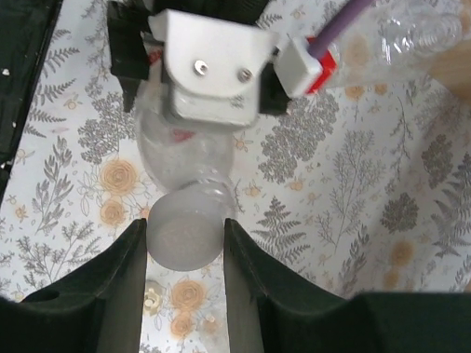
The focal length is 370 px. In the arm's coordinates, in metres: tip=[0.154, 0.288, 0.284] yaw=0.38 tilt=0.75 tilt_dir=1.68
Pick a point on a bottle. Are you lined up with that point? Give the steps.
Bottle: at (391, 45)
Where the gripper would land if lowered vertically: (186, 227)
Offset right in the picture ≈ 0.201 m
Offset up in the picture ≈ 0.106 m
Picture right, in the arm's axes = (cos(yaw), sin(yaw)) = (cos(0.38), sin(0.38)) = (0.929, 0.371)
Picture up, in the arm's axes = (-sin(yaw), cos(yaw)) = (-0.371, 0.929)
Move = offset right × picture right + offset up × picture up = 0.201 × (0.929, 0.371) + 0.106 × (-0.371, 0.929) = (0.147, 0.173) m
Target = tip + move = (0.154, 0.288) + (0.147, 0.173) = (0.301, 0.461) m
Distance to move = √(0.147² + 0.173²) = 0.227 m
Lined up (within 0.02 m)? 0.227 ≥ 0.02, so no
